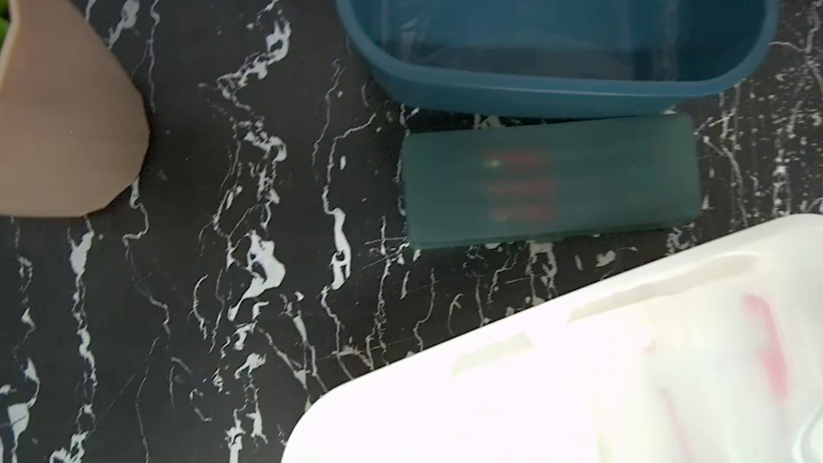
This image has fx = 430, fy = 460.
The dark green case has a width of 7.1 centimeters.
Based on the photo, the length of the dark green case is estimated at 19.4 centimeters.
